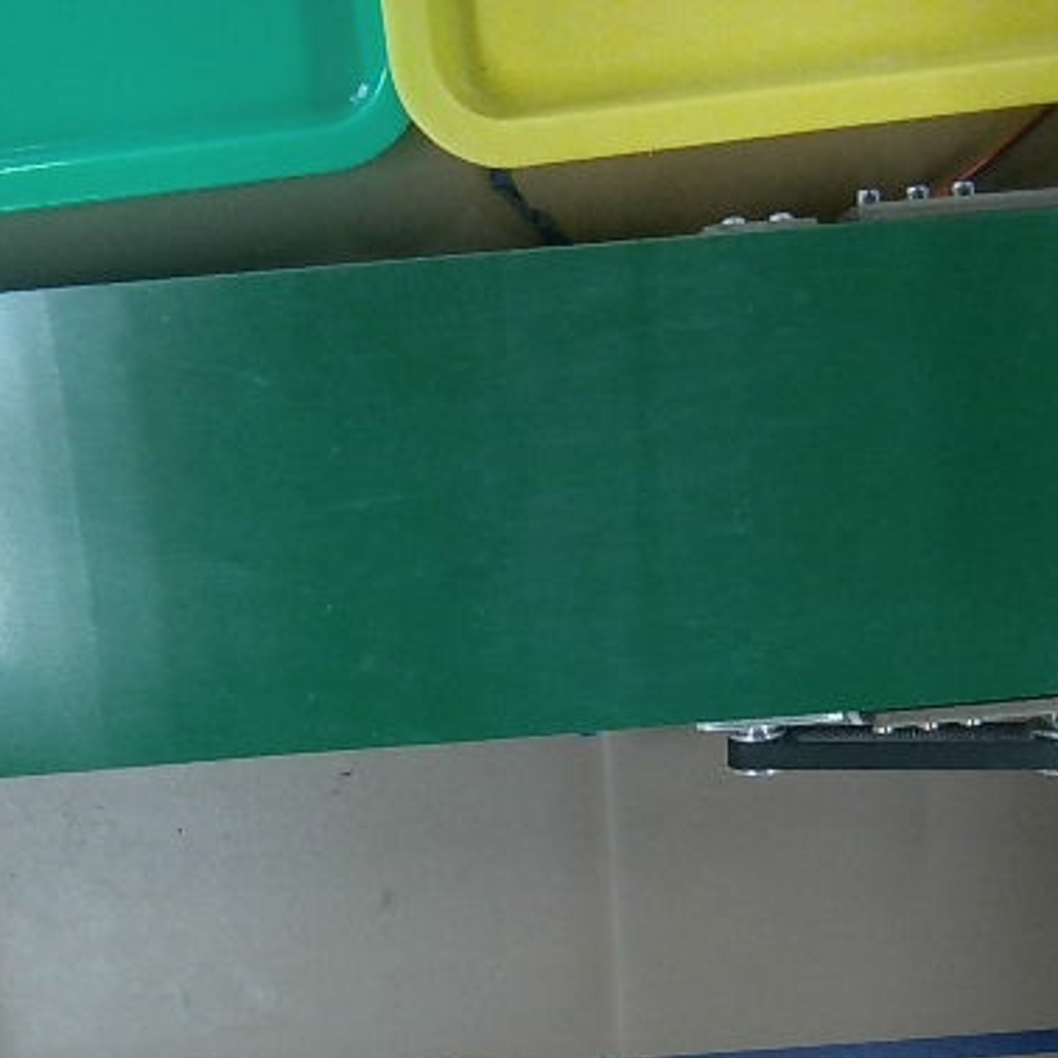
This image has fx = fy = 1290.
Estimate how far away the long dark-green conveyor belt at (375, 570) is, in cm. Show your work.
Real size ~ 14.6 cm
Edge pixels: (358, 265), (385, 743)
Apparent size = sqrt((385 - 358)**2 + (743 - 265)**2) = 479 px
Distance = focal length * real size / apparent size = 1290 * 14.6 / 479 = 39.3 cm
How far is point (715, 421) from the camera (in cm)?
39.3
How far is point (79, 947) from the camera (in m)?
0.50
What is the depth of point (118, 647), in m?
0.40
